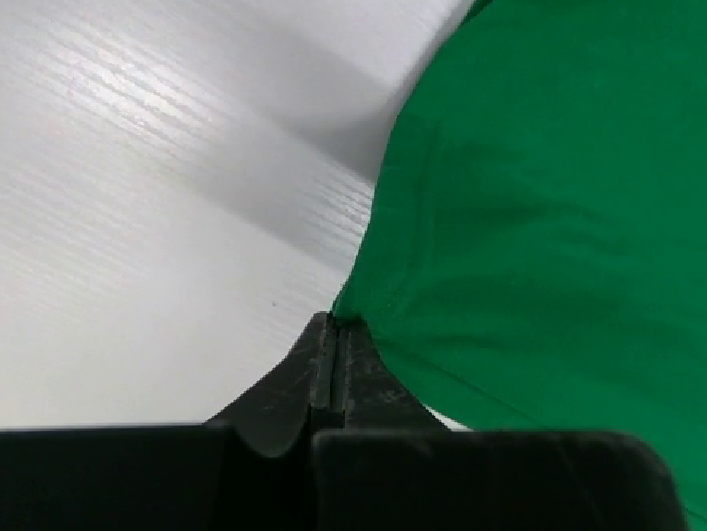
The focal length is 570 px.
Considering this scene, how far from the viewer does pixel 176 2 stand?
0.182 m

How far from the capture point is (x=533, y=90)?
0.679 feet

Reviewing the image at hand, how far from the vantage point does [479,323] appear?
0.801 feet

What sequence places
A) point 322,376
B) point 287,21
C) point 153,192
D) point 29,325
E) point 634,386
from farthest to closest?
point 634,386, point 29,325, point 153,192, point 287,21, point 322,376

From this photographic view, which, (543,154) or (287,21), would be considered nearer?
(287,21)

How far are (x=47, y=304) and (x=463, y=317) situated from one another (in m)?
0.171

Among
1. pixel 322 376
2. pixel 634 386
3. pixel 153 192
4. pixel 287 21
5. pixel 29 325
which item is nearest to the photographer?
pixel 322 376

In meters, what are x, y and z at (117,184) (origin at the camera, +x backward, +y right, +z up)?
(-0.210, -0.087, 0.030)

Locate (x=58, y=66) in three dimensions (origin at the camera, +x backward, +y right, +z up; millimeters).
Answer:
(-188, -97, 66)

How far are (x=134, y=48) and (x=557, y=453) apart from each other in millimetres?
194

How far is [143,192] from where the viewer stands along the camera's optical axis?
21.2 cm

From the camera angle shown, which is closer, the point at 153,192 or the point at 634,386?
the point at 153,192

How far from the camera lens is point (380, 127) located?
0.209 metres

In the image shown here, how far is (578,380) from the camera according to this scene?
0.264 meters

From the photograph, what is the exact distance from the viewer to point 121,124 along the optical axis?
199mm

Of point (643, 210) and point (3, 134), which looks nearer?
point (3, 134)

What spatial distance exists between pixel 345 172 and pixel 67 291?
12.1 centimetres

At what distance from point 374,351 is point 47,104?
0.152 meters

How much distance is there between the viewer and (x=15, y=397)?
252 millimetres

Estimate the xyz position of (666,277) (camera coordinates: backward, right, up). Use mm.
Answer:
(-248, 139, -5)

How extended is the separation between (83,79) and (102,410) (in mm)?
148

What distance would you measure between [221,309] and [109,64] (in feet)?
0.336

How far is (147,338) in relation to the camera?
0.244 metres
